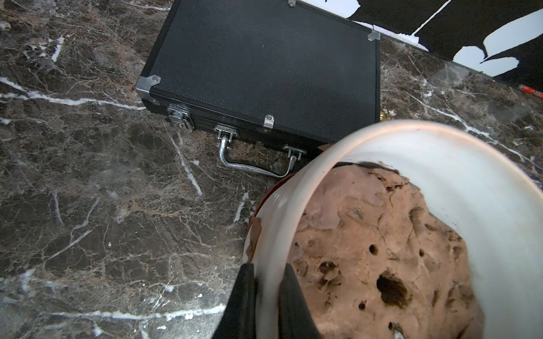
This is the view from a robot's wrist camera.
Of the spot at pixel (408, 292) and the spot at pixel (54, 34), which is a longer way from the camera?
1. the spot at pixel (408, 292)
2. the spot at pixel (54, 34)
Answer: 2. the spot at pixel (54, 34)
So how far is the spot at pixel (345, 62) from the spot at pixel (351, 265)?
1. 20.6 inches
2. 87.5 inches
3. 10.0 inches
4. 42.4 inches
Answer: 3. 10.0 inches
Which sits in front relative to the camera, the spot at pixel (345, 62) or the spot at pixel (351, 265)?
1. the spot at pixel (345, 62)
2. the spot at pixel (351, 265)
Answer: 2. the spot at pixel (351, 265)
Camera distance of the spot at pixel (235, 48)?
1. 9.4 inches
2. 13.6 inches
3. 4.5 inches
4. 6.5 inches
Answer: 1. 9.4 inches
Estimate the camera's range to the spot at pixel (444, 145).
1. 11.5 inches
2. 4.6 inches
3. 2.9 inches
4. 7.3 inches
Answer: 2. 4.6 inches
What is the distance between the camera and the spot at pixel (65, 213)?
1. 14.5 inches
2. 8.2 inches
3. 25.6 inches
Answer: 2. 8.2 inches
